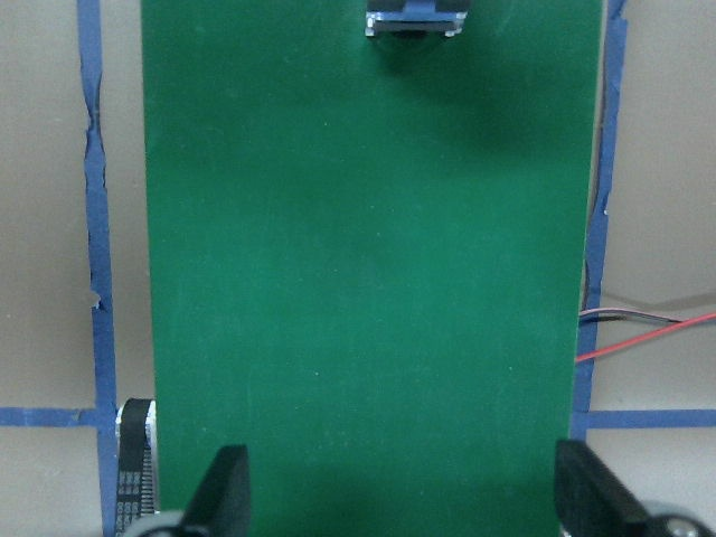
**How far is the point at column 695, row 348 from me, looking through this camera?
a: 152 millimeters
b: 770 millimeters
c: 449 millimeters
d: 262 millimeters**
d

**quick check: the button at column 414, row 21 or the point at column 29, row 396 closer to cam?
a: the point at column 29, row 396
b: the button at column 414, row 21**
b

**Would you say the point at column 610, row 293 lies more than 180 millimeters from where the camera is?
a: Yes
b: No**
a

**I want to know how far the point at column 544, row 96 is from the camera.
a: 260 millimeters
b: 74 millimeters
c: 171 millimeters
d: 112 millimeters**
c

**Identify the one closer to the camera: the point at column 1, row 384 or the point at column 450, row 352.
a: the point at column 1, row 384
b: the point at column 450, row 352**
b

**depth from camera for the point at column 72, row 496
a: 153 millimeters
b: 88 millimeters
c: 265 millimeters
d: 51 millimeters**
c

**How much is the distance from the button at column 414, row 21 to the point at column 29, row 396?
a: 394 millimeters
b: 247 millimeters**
b

